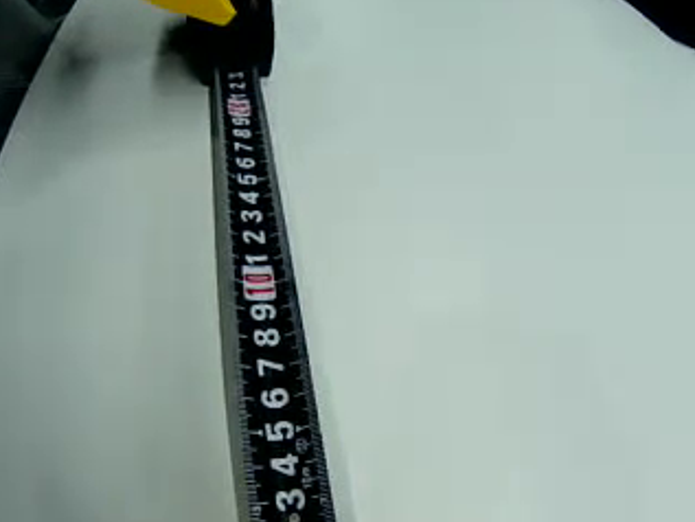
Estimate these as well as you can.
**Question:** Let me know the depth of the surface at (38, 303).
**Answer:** The surface at (38, 303) lies at roughly 6.1 in from the camera.

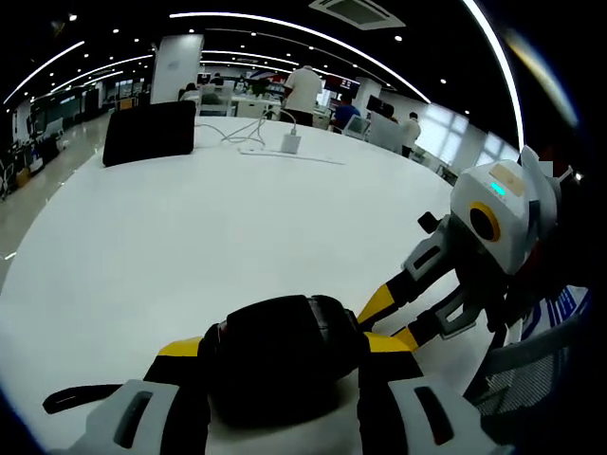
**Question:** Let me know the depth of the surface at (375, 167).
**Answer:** The surface at (375, 167) lies at roughly 24.8 in from the camera.

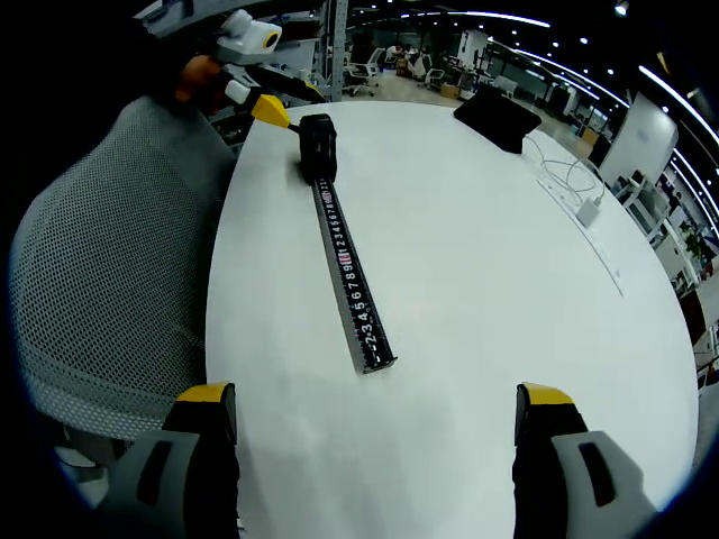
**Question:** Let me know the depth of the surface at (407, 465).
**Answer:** The surface at (407, 465) lies at roughly 5.2 in from the camera.

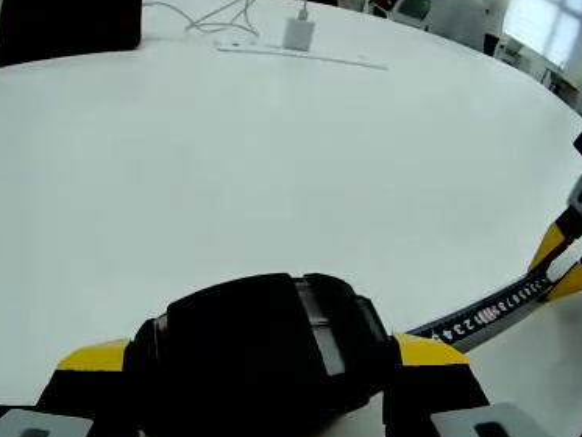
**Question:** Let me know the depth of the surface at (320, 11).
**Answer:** The surface at (320, 11) lies at roughly 31.0 in from the camera.

